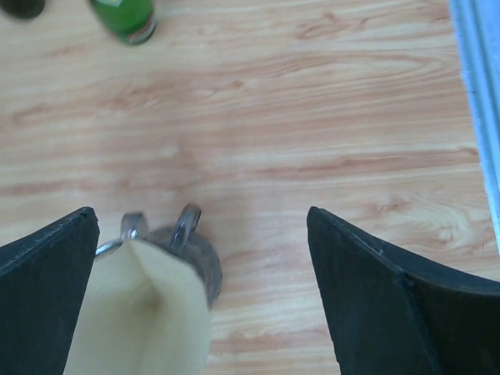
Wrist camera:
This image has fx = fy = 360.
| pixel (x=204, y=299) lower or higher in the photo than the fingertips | lower |
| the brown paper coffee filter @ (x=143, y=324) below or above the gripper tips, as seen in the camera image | below |
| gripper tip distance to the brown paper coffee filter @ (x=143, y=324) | 177 millimetres |
